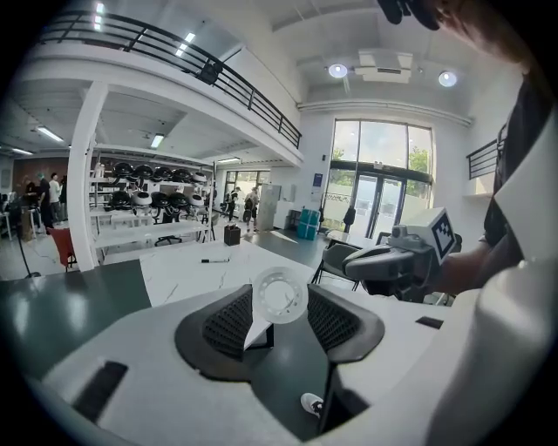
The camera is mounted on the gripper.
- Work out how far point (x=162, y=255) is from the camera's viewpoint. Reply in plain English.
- It's 0.57 m away.
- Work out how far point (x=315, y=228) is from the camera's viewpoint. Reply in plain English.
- It's 3.83 m away.
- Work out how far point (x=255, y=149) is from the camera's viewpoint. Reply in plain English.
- It's 4.03 m away.
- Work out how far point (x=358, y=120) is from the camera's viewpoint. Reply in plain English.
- It's 3.69 m away.
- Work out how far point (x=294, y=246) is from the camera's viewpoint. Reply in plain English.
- It's 3.29 m away.
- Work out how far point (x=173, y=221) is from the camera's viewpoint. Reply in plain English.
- It's 2.59 m away.
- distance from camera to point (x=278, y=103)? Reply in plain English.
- 3.26 m from the camera.
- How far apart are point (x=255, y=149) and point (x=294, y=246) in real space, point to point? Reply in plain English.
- Roughly 3.32 m in a straight line.
